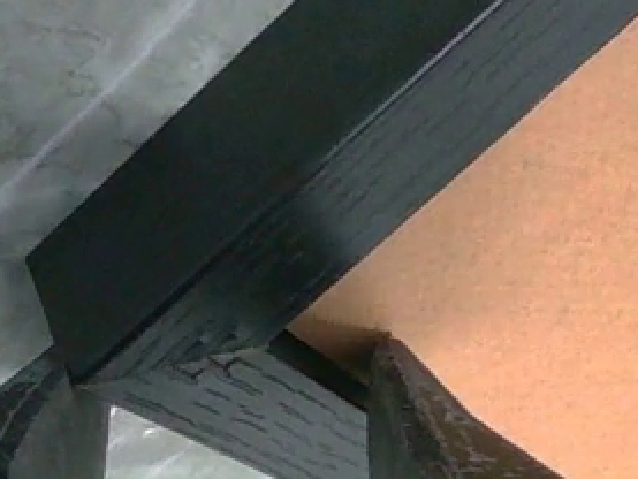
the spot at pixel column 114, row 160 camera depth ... 13.2 centimetres.
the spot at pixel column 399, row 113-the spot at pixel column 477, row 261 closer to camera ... The spot at pixel column 399, row 113.
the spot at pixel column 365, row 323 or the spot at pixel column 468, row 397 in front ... The spot at pixel column 365, row 323.
